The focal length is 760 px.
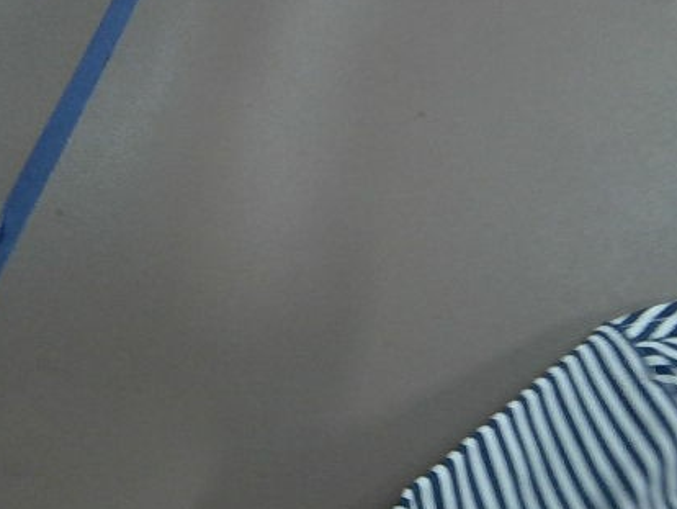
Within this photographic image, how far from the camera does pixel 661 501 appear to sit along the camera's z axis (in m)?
0.251

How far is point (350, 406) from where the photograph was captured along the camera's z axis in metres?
0.250

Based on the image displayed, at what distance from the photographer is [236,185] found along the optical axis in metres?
0.272

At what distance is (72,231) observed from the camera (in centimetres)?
25.7

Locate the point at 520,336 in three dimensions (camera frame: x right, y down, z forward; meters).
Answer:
(0.062, 0.028, 0.267)

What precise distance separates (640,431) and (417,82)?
14.8cm

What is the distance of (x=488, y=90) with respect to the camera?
0.302 meters

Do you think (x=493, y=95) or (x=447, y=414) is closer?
(x=447, y=414)

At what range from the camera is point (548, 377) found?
262 millimetres

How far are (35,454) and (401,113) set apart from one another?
0.175 metres

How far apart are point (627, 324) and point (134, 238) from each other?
0.569ft

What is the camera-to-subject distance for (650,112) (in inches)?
12.17

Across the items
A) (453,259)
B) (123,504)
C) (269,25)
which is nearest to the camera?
(123,504)

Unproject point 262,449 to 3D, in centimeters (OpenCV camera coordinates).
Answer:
(-2.4, 6.1, 24.2)

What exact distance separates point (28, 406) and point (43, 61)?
0.423ft

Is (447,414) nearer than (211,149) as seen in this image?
Yes

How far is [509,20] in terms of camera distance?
31.7 cm

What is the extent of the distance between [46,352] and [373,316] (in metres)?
0.108

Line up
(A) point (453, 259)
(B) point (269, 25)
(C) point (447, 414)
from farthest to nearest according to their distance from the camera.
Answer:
(B) point (269, 25) → (A) point (453, 259) → (C) point (447, 414)

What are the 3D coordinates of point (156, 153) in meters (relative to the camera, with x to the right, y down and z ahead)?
(-0.066, -0.037, 0.273)

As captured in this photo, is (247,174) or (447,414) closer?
(447,414)

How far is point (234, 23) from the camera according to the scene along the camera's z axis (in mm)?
298
